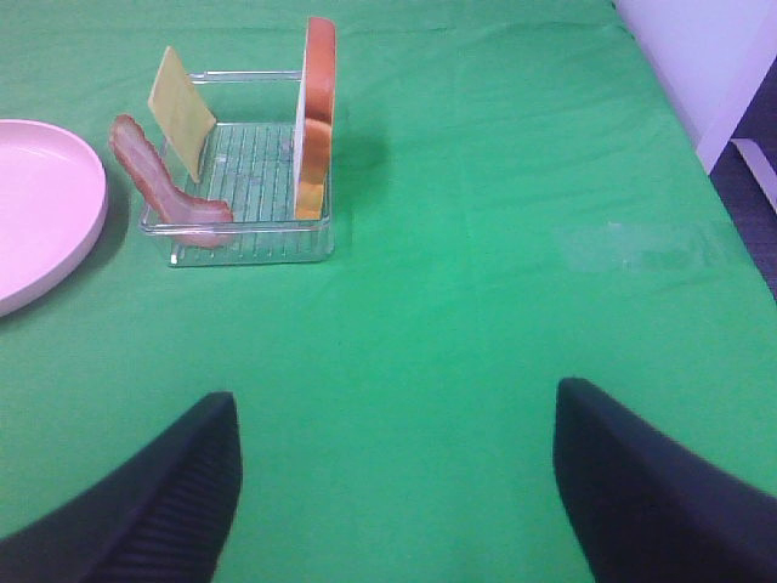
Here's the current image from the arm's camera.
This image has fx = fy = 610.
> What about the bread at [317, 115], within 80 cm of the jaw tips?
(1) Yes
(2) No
1
